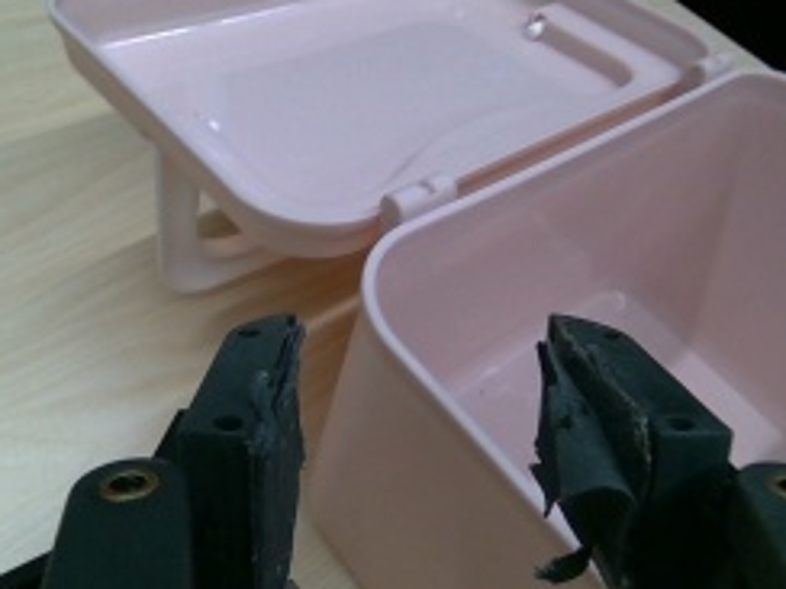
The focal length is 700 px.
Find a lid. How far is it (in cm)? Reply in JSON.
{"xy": [346, 82], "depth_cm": 26.6}
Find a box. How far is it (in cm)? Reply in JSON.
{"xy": [655, 194], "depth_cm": 28.1}
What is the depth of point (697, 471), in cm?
7.6
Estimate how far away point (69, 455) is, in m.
0.252
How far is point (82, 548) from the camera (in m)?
0.061
